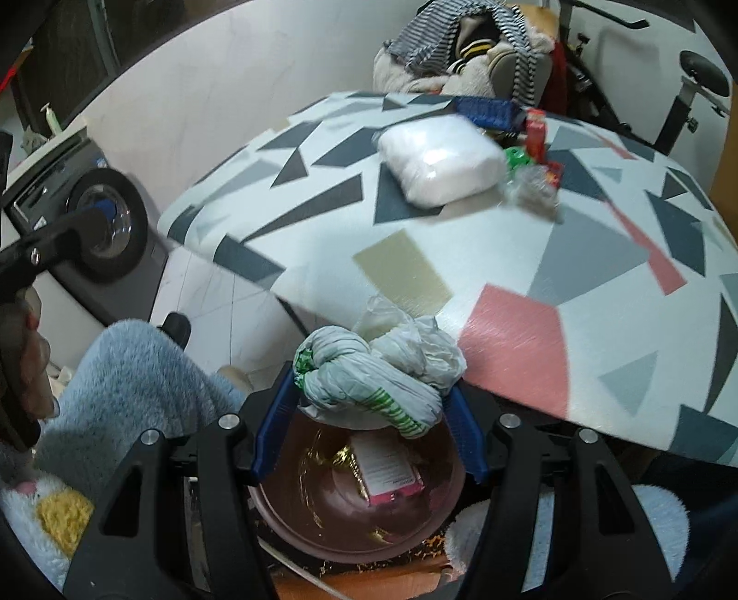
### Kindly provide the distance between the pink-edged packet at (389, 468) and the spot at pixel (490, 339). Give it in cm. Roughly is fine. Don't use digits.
Thirty-nine centimetres.

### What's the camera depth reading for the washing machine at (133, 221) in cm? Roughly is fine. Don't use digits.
Eighty-eight centimetres.

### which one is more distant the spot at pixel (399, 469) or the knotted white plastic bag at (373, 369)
The spot at pixel (399, 469).

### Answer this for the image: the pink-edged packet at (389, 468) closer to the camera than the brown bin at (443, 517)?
No.

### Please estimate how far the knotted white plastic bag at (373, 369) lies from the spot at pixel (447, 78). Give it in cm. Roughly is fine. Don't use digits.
Ninety-five centimetres.

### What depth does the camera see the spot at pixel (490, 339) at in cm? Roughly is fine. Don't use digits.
Sixteen centimetres.

